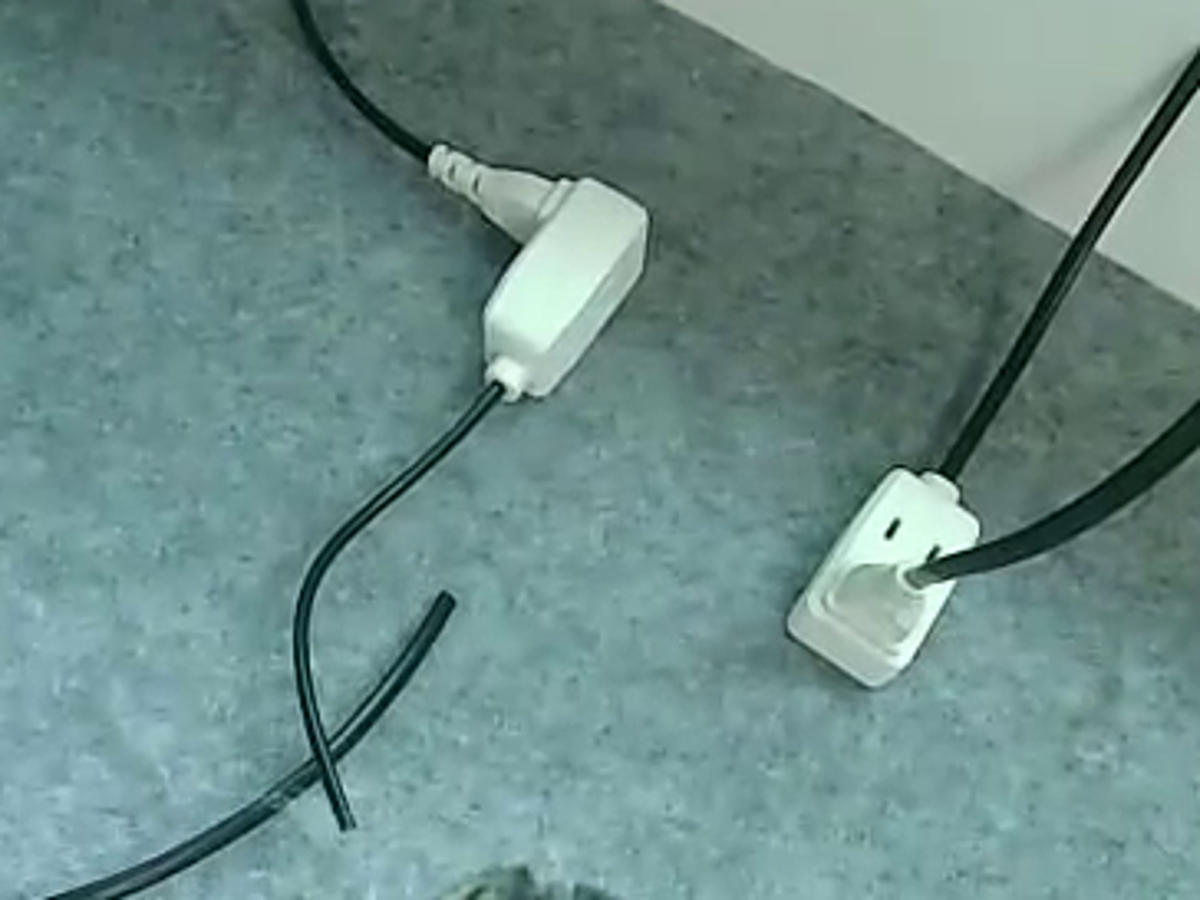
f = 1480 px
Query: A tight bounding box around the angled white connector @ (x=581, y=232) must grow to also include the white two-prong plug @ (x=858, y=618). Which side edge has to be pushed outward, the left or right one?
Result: right
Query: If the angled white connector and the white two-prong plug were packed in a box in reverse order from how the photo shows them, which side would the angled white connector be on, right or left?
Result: right
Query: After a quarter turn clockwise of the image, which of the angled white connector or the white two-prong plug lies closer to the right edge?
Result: the angled white connector
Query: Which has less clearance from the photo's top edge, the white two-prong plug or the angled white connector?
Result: the angled white connector
